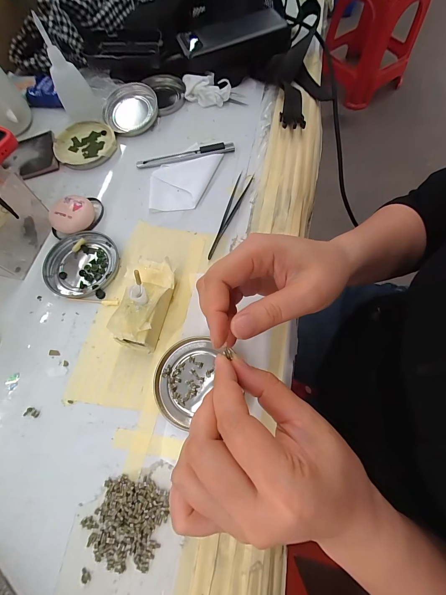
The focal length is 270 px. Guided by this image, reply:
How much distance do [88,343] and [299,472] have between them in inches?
8.83

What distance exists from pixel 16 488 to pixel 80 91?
0.46 m

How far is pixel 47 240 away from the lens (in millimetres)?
314

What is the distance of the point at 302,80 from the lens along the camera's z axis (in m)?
0.39

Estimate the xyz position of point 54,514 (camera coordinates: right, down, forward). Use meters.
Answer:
(-0.135, 0.173, 0.216)

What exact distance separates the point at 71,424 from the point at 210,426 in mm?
168

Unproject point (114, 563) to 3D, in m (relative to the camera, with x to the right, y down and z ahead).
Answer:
(-0.081, 0.198, 0.202)

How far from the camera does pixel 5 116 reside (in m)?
0.35

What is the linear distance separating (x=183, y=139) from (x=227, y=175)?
0.289 ft

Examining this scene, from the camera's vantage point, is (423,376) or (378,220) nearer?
(423,376)

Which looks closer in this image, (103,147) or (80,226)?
(80,226)

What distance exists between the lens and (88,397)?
0.816 ft

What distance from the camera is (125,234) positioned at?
31.4cm

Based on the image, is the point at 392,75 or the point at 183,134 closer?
the point at 183,134

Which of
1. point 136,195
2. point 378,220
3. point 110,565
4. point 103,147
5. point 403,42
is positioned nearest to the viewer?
point 110,565

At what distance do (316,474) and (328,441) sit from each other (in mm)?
25

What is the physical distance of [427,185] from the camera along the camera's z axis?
313 mm

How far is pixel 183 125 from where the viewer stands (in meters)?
0.38

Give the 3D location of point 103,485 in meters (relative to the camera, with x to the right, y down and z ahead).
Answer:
(-0.097, 0.154, 0.221)

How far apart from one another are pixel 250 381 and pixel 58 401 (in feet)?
0.64

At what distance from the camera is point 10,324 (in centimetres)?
27.9

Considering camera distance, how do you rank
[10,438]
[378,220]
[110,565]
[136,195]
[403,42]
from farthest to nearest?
[403,42]
[136,195]
[378,220]
[10,438]
[110,565]

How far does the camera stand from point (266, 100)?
1.275 feet
